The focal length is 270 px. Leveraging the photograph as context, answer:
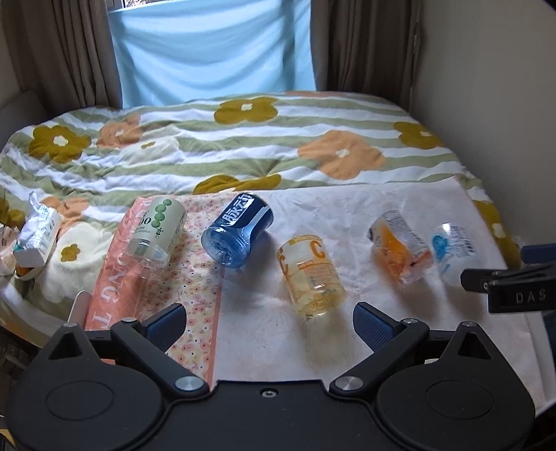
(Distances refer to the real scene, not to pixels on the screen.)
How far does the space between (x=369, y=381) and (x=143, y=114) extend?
130.1cm

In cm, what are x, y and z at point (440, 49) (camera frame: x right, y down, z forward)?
(75.3, -83.2, 87.8)

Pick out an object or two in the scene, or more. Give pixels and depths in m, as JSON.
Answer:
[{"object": "white cloth", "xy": [366, 217], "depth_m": 0.404}, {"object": "bed", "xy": [239, 145], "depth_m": 0.885}]

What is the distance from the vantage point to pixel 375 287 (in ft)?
1.055

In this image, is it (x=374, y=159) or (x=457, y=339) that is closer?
(x=457, y=339)

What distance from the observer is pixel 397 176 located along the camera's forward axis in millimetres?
745

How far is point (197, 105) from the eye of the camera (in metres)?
1.074

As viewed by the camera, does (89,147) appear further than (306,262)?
Yes

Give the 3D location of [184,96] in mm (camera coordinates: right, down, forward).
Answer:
(-536, -764, 1381)

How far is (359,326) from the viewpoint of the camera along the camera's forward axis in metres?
0.127

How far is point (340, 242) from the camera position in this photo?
0.370 m

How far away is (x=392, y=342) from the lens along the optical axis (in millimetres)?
79

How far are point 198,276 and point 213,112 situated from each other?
2.960 ft

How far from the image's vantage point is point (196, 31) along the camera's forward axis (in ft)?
3.701

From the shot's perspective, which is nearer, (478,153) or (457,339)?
(457,339)

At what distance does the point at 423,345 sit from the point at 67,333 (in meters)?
0.131

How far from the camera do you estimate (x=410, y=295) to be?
0.310 m

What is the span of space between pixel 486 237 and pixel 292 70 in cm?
138.8
